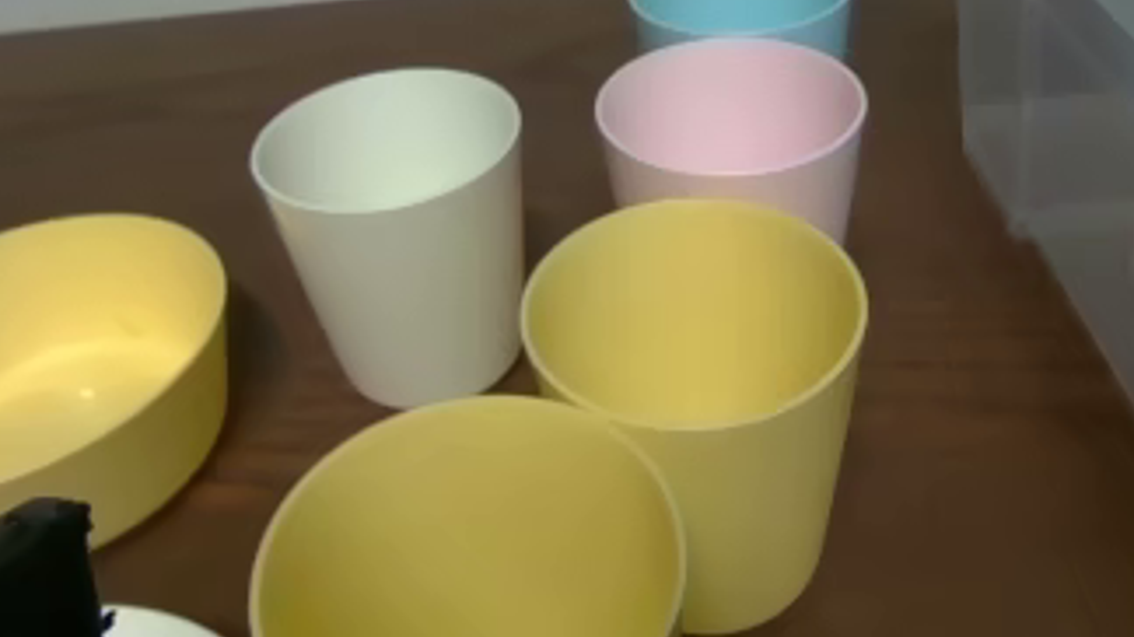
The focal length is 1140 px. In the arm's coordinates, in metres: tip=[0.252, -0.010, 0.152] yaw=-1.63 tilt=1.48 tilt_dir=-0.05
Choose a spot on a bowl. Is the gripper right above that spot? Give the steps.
Bowl: pixel (15, 379)
Spot straight below the gripper: below the image
Error right in the image ≈ -0.207 m
Error up in the image ≈ 0.211 m
Image right, in the arm's axes = (cos(yaw), sin(yaw)) = (cos(-1.63), sin(-1.63)) = (-0.059, -0.998)
Image up, in the arm's axes = (-sin(yaw), cos(yaw)) = (0.998, -0.059)
Move = error right · image right + error up · image up = -0.207 · (-0.059, -0.998) + 0.211 · (0.998, -0.059) = (0.223, 0.194) m
Target = tip + move = (0.252, -0.010) + (0.223, 0.194) = (0.475, 0.184) m
Length of the move = √(0.223² + 0.194²) = 0.296 m
Lined up (within 0.02 m)? 0.296 ≥ 0.02, so no
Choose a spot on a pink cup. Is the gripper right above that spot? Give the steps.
Pink cup: pixel (729, 113)
Spot straight below the gripper: below the image
Error right in the image ≈ 0.028 m
Error up in the image ≈ 0.247 m
Image right, in the arm's axes = (cos(yaw), sin(yaw)) = (cos(-1.63), sin(-1.63)) = (-0.059, -0.998)
Image up, in the arm's axes = (-sin(yaw), cos(yaw)) = (0.998, -0.059)
Move = error right · image right + error up · image up = 0.028 · (-0.059, -0.998) + 0.247 · (0.998, -0.059) = (0.245, -0.043) m
Target = tip + move = (0.252, -0.010) + (0.245, -0.043) = (0.497, -0.053) m
Length of the move = √(0.245² + (-0.043)²) = 0.249 m
Lined up (within 0.02 m)? 0.249 ≥ 0.02, so no
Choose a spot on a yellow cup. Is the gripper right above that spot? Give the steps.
Yellow cup: pixel (698, 299)
Spot straight below the gripper: below the image
Error right in the image ≈ 0.014 m
Error up in the image ≈ 0.167 m
Image right, in the arm's axes = (cos(yaw), sin(yaw)) = (cos(-1.63), sin(-1.63)) = (-0.059, -0.998)
Image up, in the arm's axes = (-sin(yaw), cos(yaw)) = (0.998, -0.059)
Move = error right · image right + error up · image up = 0.014 · (-0.059, -0.998) + 0.167 · (0.998, -0.059) = (0.166, -0.024) m
Target = tip + move = (0.252, -0.010) + (0.166, -0.024) = (0.418, -0.034) m
Length of the move = √(0.166² + (-0.024)²) = 0.168 m
Lined up (within 0.02 m)? 0.168 ≥ 0.02, so no
